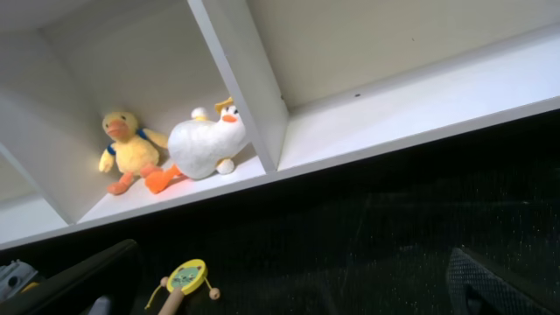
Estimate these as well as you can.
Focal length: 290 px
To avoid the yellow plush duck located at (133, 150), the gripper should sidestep right.
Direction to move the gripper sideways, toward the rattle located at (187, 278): left.
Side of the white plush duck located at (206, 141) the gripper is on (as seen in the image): right
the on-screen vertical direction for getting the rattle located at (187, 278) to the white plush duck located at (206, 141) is up
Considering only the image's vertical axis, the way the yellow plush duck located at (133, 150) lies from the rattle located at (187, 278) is up.
